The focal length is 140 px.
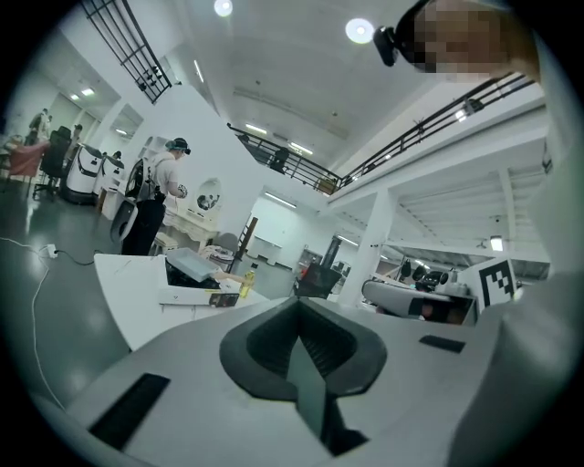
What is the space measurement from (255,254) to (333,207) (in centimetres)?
309.7

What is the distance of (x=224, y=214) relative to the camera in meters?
2.306

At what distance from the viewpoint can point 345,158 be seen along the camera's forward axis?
203.88 inches

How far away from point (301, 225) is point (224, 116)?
675.9 cm

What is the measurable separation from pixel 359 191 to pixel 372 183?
0.385 metres

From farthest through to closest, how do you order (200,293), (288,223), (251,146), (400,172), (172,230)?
(288,223), (251,146), (172,230), (400,172), (200,293)

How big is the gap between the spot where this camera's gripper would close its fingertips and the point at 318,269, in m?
1.835

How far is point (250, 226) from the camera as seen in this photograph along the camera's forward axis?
3857 mm

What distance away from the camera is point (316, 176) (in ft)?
14.446

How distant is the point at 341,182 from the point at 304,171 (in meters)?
1.315

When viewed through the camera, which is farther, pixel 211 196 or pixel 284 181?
pixel 284 181

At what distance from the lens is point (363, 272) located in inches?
64.61

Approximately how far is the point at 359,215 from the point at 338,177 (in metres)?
1.478

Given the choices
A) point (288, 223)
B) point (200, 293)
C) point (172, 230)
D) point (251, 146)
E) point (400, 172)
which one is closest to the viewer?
point (200, 293)

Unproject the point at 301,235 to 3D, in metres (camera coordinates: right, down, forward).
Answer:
(0.283, 0.139, 5.287)

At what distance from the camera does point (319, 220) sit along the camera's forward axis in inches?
215.26

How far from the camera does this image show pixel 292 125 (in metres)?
5.694

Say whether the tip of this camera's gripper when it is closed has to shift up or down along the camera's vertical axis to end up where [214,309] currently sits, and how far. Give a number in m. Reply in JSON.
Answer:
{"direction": "down", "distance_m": 0.263}

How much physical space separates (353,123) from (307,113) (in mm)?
1967

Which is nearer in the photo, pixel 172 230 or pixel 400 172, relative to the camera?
pixel 400 172

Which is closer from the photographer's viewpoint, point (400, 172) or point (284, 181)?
point (400, 172)

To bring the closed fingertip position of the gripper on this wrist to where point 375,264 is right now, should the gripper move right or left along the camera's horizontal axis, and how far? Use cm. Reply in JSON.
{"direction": "right", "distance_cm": 106.8}

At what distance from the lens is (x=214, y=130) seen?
7.421 ft

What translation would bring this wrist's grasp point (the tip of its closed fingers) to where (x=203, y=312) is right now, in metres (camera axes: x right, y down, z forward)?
(-0.353, 0.251, 0.314)

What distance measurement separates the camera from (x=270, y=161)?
423.7 centimetres

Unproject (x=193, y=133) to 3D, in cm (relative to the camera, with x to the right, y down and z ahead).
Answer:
(-211.7, -208.6, 216.1)

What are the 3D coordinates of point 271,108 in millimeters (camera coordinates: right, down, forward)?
(-1038, -5676, 5002)
